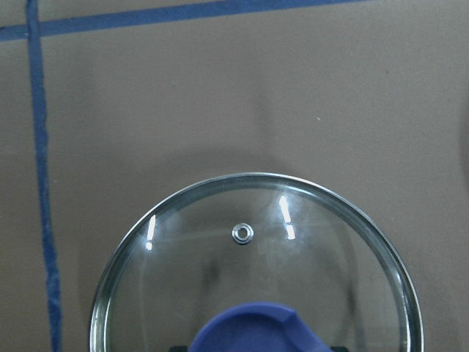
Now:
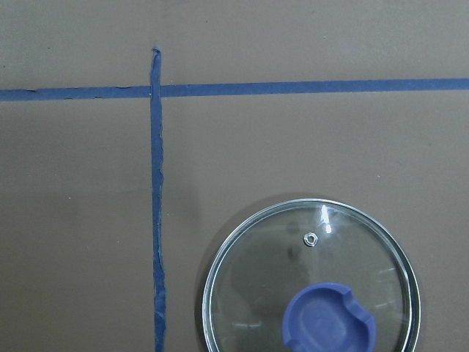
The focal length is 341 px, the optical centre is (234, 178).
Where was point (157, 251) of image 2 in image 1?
[46, 226]
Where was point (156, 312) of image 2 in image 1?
[49, 299]
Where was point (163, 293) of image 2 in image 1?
[55, 276]
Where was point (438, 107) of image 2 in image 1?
[400, 21]
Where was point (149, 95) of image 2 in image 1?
[27, 36]
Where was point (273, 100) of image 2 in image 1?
[178, 29]
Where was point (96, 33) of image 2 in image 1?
out of view
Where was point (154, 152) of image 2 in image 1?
[36, 106]
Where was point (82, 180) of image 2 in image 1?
out of view
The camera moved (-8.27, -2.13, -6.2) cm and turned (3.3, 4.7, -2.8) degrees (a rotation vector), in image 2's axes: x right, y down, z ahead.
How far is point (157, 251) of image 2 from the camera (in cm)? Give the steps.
In image 1: (46, 226)
Lens distortion: small
Corrected for the turn = (46, 226) rotated by (-3.3, -4.7, 2.8) degrees = (3, 239)
Disparity in x = 3 − 157 = -154 px
Pixels from centre = 3 − 234 = -231 px
Depth = (focal length × move right − pixels from centre × move ahead) ÷ disparity = (341 × (-8.27) − (-231) × (-6.2)) ÷ (-154) = (-2820.07 − 1432.2) ÷ (-154) = -4252.27 ÷ (-154) = 27.6 cm
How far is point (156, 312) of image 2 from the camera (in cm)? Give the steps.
In image 1: (49, 299)
Lens distortion: small
Corrected for the turn = (49, 299) rotated by (-3.3, -4.7, 2.8) degrees = (-1, 318)
Disparity in x = -1 − 156 = -157 px
Pixels from centre = -1 − 234 = -235 px
Depth = (focal length × move right − pixels from centre × move ahead) ÷ disparity = (341 × (-8.27) − (-235) × (-6.2)) ÷ (-157) = (-2820.07 − 1457) ÷ (-157) = -4277.07 ÷ (-157) = 27.2 cm
